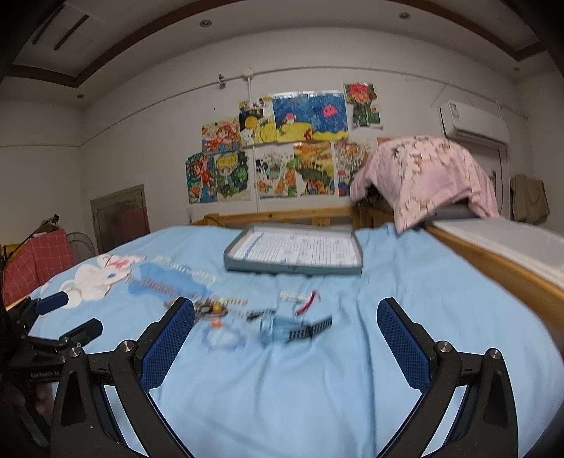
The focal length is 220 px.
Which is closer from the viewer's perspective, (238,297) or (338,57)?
(238,297)

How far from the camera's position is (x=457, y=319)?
0.698 ft

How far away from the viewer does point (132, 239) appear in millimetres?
1709

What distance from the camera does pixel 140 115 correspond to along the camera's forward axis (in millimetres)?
1420

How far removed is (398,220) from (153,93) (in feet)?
6.923

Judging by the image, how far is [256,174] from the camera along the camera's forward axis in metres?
1.453

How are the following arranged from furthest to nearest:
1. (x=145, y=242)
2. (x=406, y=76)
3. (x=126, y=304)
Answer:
(x=406, y=76) > (x=145, y=242) > (x=126, y=304)

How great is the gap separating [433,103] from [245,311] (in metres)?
1.902

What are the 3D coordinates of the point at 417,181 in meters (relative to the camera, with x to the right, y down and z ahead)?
(0.446, -0.188, 0.610)

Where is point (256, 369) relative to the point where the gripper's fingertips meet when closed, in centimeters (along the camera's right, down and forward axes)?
(-3.2, 11.2, 8.3)

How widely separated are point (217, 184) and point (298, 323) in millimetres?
1400

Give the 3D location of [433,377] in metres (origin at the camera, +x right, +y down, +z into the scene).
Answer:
(0.049, 0.046, 0.047)

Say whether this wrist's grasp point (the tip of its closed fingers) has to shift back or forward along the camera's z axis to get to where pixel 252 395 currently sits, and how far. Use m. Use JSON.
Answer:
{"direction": "forward", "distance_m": 0.045}

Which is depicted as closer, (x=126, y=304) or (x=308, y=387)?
(x=308, y=387)

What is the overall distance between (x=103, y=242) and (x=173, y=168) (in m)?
1.292

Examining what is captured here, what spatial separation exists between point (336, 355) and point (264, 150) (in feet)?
4.607

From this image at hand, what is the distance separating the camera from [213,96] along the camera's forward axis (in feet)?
4.404

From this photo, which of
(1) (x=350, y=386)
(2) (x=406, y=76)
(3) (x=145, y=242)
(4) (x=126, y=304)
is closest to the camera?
(1) (x=350, y=386)

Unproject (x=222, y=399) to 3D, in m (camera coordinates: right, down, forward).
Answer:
(-0.060, 0.159, 0.164)

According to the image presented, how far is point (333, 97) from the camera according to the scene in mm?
1266

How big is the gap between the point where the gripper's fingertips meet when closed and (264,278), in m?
0.392

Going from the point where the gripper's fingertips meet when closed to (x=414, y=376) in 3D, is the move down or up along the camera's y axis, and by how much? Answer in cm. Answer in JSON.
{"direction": "down", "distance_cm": 1.7}

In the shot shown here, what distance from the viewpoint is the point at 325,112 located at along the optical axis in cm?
130.1

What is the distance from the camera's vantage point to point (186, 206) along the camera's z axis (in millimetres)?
1567

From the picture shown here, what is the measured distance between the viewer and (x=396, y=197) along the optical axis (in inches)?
26.85

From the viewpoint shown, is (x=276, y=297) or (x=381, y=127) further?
(x=381, y=127)

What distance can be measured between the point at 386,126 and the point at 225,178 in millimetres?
1226
